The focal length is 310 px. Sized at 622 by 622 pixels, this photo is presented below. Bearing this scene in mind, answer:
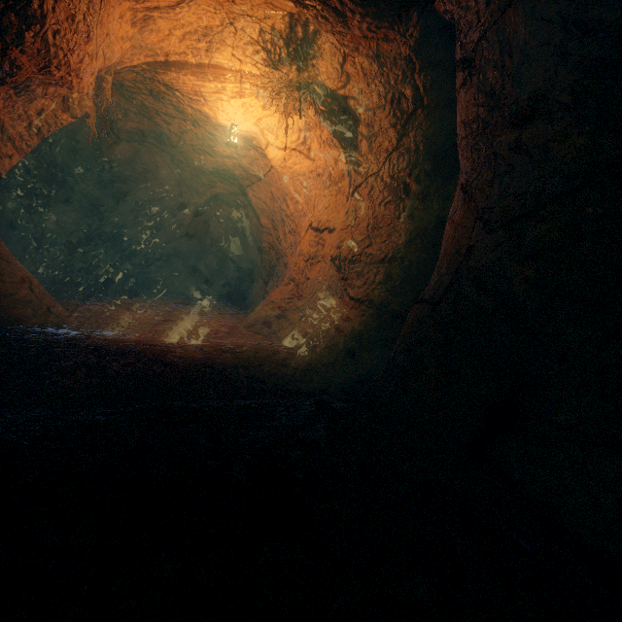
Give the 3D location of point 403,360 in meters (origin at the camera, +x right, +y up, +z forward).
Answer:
(1.01, -0.54, 3.40)

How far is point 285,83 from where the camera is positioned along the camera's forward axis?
552 cm

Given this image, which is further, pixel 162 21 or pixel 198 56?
pixel 198 56

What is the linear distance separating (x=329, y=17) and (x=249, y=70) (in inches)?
101

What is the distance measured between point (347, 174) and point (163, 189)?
22.8ft

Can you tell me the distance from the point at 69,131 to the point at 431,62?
32.0 ft

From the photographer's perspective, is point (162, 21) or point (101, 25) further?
point (162, 21)

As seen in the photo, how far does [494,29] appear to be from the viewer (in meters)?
3.09

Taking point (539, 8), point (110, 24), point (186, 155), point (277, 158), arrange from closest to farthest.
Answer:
point (539, 8) → point (110, 24) → point (277, 158) → point (186, 155)

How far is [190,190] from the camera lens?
9.85 m

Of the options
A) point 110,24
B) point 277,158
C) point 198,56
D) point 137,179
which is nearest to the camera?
point 110,24

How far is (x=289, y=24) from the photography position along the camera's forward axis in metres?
4.58

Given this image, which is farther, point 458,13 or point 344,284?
point 344,284

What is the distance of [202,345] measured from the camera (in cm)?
430

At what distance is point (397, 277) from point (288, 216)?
4.82 m

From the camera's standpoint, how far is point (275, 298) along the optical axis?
6.93 m

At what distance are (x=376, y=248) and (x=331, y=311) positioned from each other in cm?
140

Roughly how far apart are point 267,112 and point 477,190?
17.2 feet

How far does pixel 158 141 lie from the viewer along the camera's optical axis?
8.86 meters

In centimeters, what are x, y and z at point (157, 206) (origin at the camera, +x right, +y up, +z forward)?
(-502, 343, 1020)

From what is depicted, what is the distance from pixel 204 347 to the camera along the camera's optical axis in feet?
13.8

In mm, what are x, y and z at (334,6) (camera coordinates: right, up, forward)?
(280, 3580, 3654)

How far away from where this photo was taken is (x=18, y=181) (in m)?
8.72
